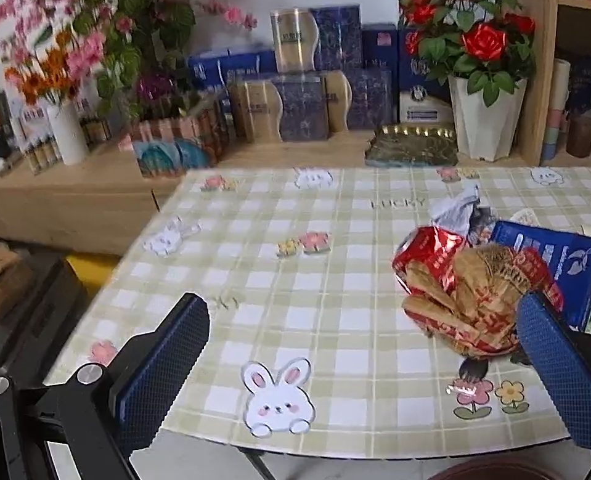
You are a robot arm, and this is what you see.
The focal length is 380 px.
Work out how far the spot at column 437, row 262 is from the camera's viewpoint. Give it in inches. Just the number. 17.5
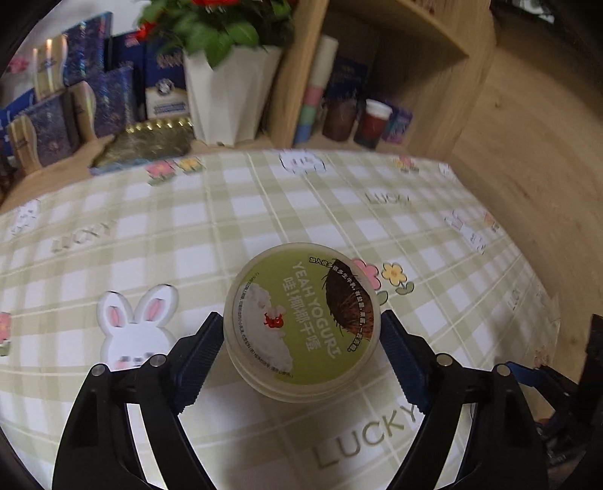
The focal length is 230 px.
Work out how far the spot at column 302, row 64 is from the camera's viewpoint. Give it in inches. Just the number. 10.8
